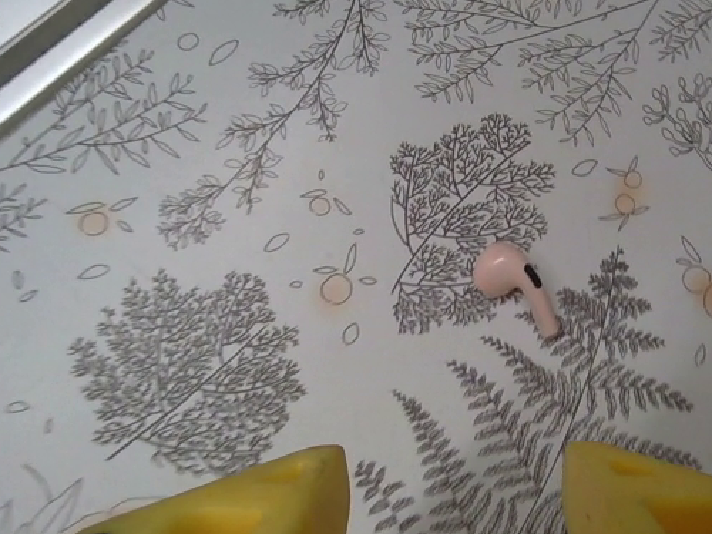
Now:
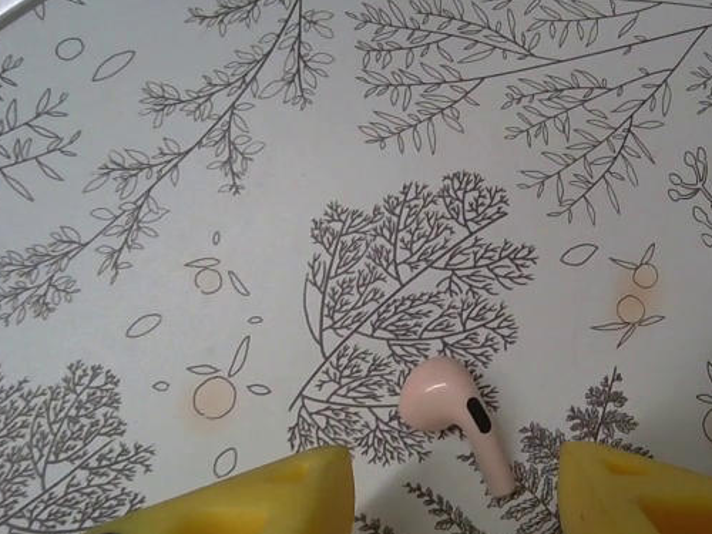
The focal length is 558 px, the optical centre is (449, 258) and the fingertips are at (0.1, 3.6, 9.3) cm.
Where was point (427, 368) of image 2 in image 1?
[491, 249]
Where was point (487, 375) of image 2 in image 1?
[529, 257]
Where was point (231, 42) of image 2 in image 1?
[310, 28]
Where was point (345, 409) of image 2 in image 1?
[432, 289]
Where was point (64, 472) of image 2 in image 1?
[235, 350]
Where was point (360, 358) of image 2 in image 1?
[438, 252]
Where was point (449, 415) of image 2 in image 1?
[512, 278]
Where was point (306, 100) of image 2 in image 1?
[374, 69]
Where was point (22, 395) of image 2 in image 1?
[195, 299]
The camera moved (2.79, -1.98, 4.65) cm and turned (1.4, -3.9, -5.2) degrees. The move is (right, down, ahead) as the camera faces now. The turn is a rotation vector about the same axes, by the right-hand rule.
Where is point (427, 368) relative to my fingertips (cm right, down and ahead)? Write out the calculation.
In image 1: (491, 249)
Lens distortion: small
Corrected for the turn = (491, 249) rotated by (-1.4, 3.9, 5.2) degrees = (529, 268)
Disparity in x = 529 − 427 = 102 px
Pixels from centre = 529 − 449 = 80 px
Depth = (focal length × move right − pixels from centre × move ahead) / disparity = (558 × 2.79 − 80 × 4.65) / 102 = (1556.82 − 372) / 102 = 1184.82 / 102 = 11.6 cm
Right of the camera = (x − centre x) × depth / focal length = (427 − 449) × 11.6 / 558 = -0.5 cm
Down from the camera = (y − centre y) × depth / focal length = (368 − 258) × 11.6 / 558 = 2.3 cm
Offset = (right, down, depth) − fingertips = (-0.5, 2.3, 11.6) − (0.1, 3.6, 9.3) = (-0.6, -1.3, 2.3) cm
Between the fingers? no
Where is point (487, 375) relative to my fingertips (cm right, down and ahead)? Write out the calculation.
In image 1: (529, 257)
Lens distortion: small
Corrected for the turn = (529, 257) rotated by (-1.4, 3.9, 5.2) degrees = (567, 280)
Disparity in y = 280 − 375 = -95 px
Pixels from centre = 280 − 258 = 22 px
Depth = (focal length × move down − pixels from centre × move ahead) / disparity = (558 × (-1.98) − 22 × 4.65) / (-95) = (-1104.84 − 102.3) / (-95) = -1207.14 / (-95) = 12.7 cm
Right of the camera = (x − centre x) × depth / focal length = (487 − 449) × 12.7 / 558 = 0.9 cm
Down from the camera = (y − centre y) × depth / focal length = (375 − 258) × 12.7 / 558 = 2.7 cm
Offset = (right, down, depth) − fingertips = (0.9, 2.7, 12.7) − (0.1, 3.6, 9.3) = (0.8, -0.9, 3.4) cm
Between the fingers? no
